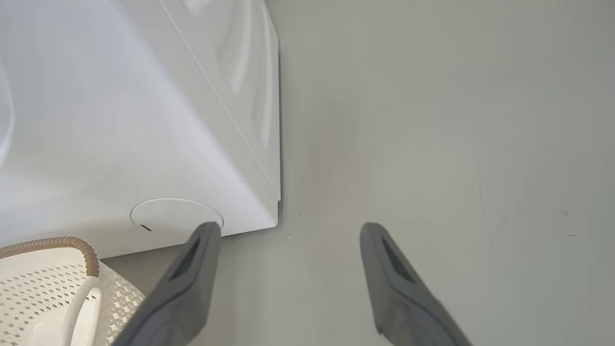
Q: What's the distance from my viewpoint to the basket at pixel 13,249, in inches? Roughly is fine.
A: Roughly 15 in.
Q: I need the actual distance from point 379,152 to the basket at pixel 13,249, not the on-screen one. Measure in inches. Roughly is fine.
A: Approximately 18 in.
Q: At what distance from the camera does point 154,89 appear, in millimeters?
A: The camera is 243 mm from point 154,89.
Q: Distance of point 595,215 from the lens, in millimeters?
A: Close to 349 mm.
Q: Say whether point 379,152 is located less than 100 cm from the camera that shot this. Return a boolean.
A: True
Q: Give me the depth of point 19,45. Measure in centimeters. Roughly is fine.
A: It's roughly 21 cm from the lens.
